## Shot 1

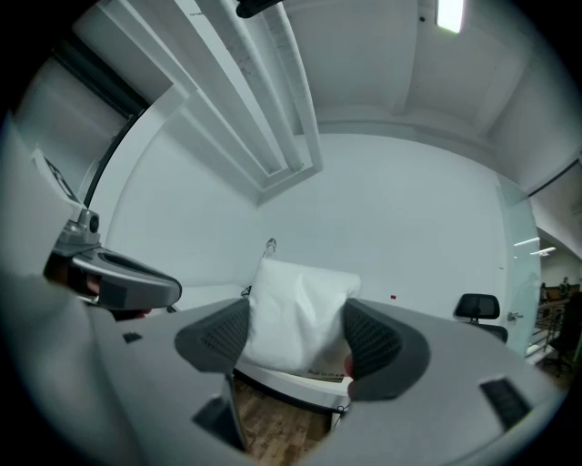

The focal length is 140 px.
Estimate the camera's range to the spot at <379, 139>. ~1.057 m
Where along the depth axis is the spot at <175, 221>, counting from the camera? ~0.596 m
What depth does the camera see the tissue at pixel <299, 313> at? ~0.088 m
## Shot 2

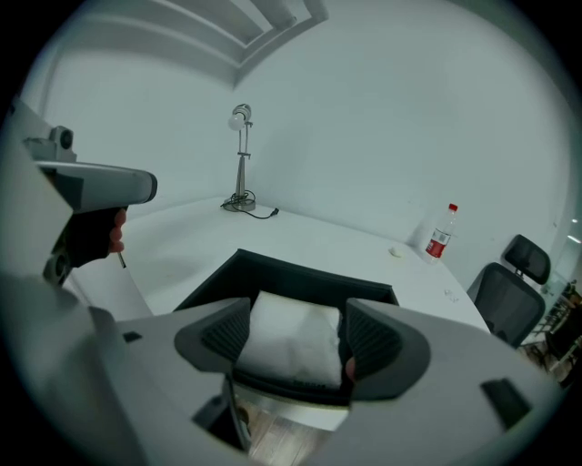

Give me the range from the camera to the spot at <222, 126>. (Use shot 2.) ~0.647 m
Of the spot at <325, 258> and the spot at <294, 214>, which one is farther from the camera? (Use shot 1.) the spot at <294, 214>
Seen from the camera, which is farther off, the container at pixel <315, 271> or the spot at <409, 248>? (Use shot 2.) the spot at <409, 248>
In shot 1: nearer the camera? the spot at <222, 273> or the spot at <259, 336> the spot at <259, 336>
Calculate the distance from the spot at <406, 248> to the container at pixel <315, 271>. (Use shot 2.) ~0.547 m
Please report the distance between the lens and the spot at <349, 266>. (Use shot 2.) ~0.336 m
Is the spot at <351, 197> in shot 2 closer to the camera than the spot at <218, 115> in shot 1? yes
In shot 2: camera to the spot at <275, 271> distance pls ~0.170 m
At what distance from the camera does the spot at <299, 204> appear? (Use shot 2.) ~0.653 m
